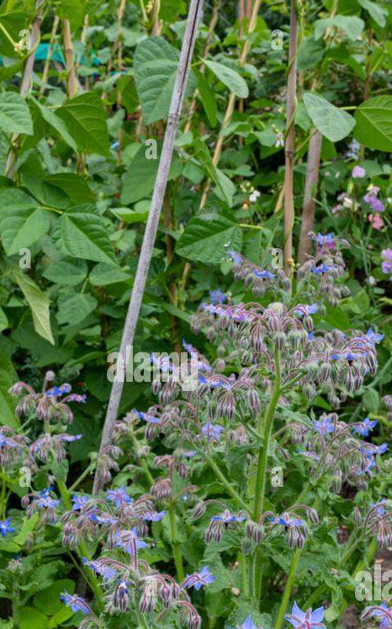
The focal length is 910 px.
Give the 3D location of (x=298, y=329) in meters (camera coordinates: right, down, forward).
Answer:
(0.20, 0.03, 1.77)

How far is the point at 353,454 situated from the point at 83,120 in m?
1.26

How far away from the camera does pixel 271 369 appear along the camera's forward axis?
188 centimetres

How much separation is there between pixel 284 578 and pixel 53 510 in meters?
0.68

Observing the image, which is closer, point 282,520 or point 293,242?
point 282,520

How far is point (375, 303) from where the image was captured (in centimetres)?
374

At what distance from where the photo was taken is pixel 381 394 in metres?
3.41

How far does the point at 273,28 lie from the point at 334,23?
4.28 m

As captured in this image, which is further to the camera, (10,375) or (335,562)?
(10,375)

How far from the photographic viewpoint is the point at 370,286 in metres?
3.61

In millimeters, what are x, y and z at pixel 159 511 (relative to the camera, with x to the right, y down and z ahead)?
(-84, 454, 2054)

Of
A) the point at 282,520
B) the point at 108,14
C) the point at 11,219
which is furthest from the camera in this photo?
the point at 108,14

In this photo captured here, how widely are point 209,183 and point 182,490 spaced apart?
1441 millimetres

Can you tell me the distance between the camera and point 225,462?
2.00 m

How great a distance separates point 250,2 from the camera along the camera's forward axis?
16.9ft

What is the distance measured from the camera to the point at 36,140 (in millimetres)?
2527

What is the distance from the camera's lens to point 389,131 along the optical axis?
2.61 m

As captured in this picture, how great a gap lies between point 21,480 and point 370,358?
784 millimetres

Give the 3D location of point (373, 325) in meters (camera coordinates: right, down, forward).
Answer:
(0.63, 0.04, 3.26)

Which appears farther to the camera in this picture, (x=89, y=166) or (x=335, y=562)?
(x=89, y=166)

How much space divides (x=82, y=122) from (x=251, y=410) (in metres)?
1.14

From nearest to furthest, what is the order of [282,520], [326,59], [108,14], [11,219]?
[282,520] < [11,219] < [326,59] < [108,14]

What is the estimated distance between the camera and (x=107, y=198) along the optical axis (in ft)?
10.7
